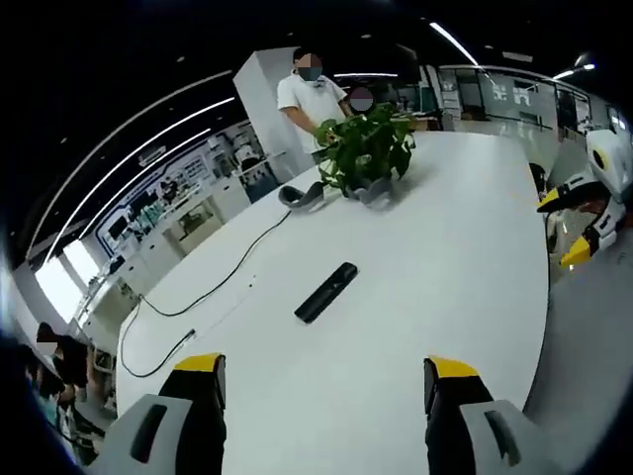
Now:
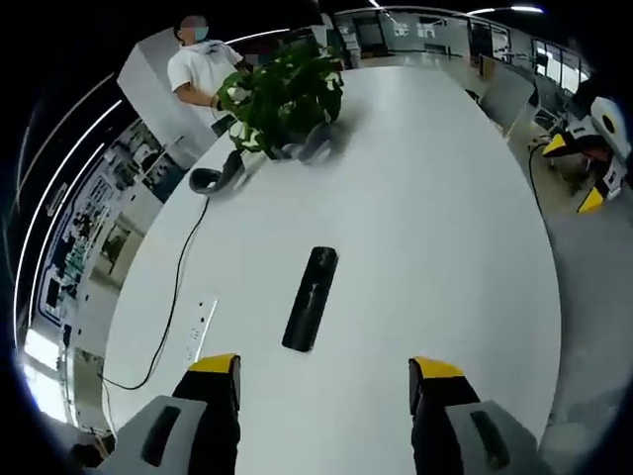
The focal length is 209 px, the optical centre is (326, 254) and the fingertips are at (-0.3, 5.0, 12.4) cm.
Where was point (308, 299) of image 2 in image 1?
[326, 292]
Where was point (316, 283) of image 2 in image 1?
[336, 284]
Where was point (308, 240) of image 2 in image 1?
[345, 257]
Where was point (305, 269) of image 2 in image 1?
[332, 274]
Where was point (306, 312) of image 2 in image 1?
[320, 300]
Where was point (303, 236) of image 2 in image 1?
[343, 254]
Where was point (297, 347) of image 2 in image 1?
[303, 319]
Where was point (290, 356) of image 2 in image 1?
[296, 323]
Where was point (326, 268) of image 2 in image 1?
[346, 278]
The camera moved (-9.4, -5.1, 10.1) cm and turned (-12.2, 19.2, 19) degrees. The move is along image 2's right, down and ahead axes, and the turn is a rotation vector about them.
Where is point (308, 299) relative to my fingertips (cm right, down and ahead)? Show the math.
Same point in image 1: (326, 292)
Lens distortion: small
Corrected for the turn = (326, 292) rotated by (12.2, -19.2, -19) degrees = (261, 258)
Disparity in x = 261 - 308 = -47 px
Pixels from centre = 261 - 326 = -65 px
Depth = (focal length * move right - pixels from centre * move ahead) / disparity = (209 * (-9.4) - (-65) * 10.1) / (-47) = (-1964.6 - (-656.5)) / (-47) = -1308.1 / (-47) = 27.8 cm
Right of the camera: about -2.5 cm
Down from the camera: about 6.1 cm
Offset = (right, down, depth) - fingertips = (-2.5, 6.1, 27.8) - (-0.3, 5.0, 12.4) = (-2.2, 1.1, 15.4) cm
Would closing now pinch that exact spot? no
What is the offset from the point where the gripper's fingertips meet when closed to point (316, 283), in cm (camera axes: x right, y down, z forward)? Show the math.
Same point in image 1: (336, 284)
Lens distortion: small
Corrected for the turn = (336, 284) rotated by (12.2, -19.2, -19) degrees = (268, 247)
Disparity in x = 268 - 316 = -48 px
Pixels from centre = 268 - 326 = -58 px
Depth = (focal length * move right - pixels from centre * move ahead) / disparity = (209 * (-9.4) - (-58) * 10.1) / (-48) = (-1964.6 - (-585.8)) / (-48) = -1378.8 / (-48) = 28.7 cm
Right of the camera = (x - centre x) * depth / focal length = (316 - 326) * 28.7 / 209 = -1.4 cm
Down from the camera = (y - centre y) * depth / focal length = (283 - 254) * 28.7 / 209 = 4.0 cm
Offset = (right, down, depth) - fingertips = (-1.4, 4.0, 28.7) - (-0.3, 5.0, 12.4) = (-1.1, -1.0, 16.3) cm
Would closing now pinch that exact spot? no
